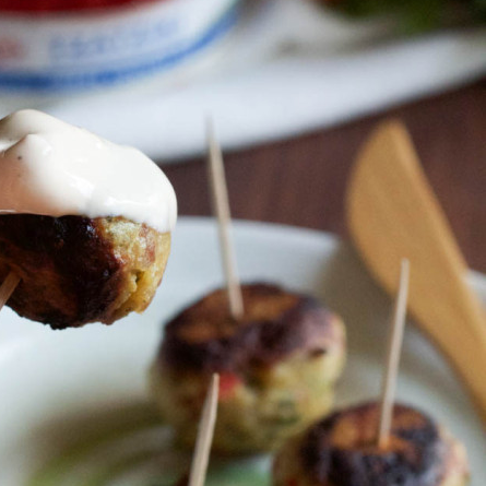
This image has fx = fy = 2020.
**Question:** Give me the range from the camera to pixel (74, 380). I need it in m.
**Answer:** about 0.471 m

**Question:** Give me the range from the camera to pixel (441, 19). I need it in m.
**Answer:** about 0.606 m

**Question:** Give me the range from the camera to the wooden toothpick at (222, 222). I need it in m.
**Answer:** about 0.458 m

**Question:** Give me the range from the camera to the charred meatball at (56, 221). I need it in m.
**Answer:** about 0.341 m

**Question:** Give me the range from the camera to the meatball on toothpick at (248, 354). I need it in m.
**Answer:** about 0.448 m

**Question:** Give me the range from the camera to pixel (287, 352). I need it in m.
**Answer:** about 0.448 m

